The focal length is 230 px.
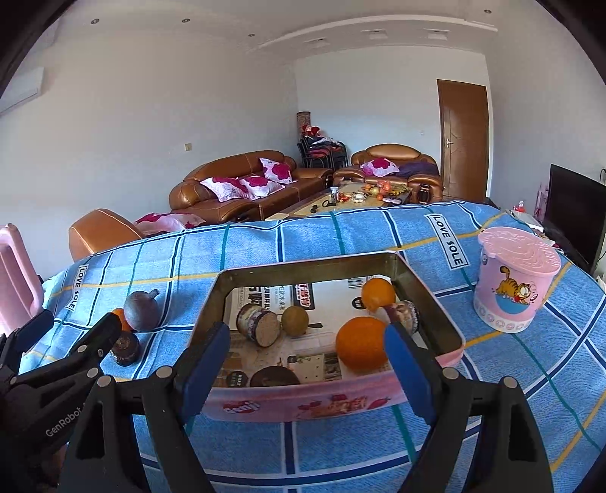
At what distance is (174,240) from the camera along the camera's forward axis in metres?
0.31

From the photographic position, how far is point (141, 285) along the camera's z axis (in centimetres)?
27.5

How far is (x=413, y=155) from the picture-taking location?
9.872 feet

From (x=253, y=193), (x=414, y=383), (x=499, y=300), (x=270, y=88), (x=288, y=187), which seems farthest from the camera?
(x=270, y=88)

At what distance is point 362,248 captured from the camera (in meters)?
0.29

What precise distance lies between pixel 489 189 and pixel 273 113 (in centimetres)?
388.3

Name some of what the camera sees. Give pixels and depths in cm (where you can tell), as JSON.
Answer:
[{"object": "kiwi", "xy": [295, 320], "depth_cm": 20.6}, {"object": "pink tin tray", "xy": [333, 402], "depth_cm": 12.6}, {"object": "pink Garfield cup", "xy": [513, 277]}]

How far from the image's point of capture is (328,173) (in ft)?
10.68

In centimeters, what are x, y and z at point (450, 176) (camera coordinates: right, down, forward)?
(245.9, -143.5, 320.8)

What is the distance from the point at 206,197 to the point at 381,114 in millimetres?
3143

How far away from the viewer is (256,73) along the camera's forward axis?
269.1cm

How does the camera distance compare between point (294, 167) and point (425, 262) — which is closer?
point (425, 262)

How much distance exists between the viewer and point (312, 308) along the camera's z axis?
0.24 metres

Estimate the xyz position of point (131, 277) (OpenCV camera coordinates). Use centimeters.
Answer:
(-26.5, 2.4, 28.1)

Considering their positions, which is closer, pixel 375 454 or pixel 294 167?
pixel 375 454

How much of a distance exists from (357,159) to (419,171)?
101.6cm

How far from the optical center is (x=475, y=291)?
8.35 inches

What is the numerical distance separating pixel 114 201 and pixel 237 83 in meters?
2.31
